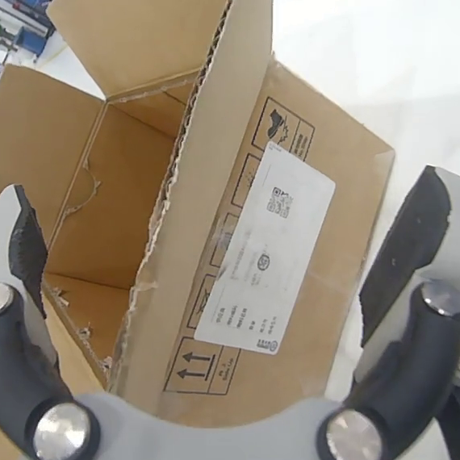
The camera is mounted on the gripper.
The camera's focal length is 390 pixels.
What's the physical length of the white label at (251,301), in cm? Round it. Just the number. 12
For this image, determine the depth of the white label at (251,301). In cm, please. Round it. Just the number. 24
